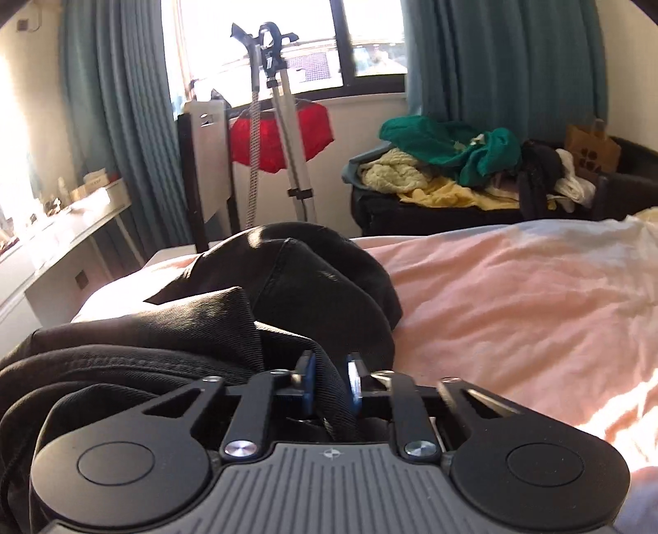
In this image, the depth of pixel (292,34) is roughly 57.6 cm.
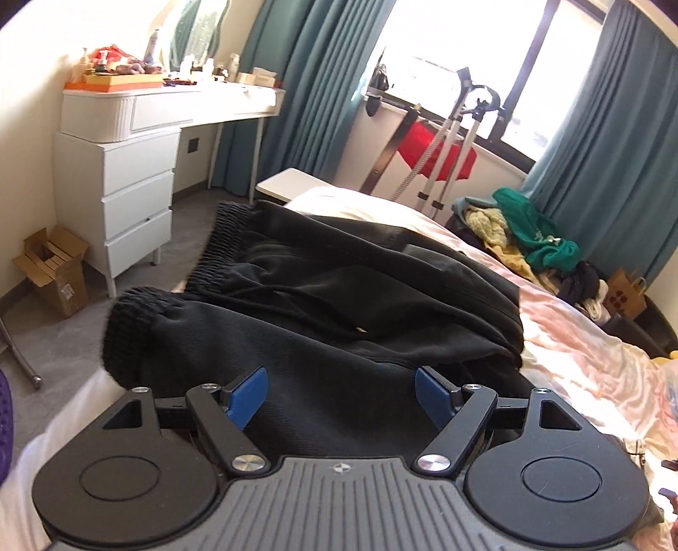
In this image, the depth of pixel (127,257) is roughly 101.9 cm.
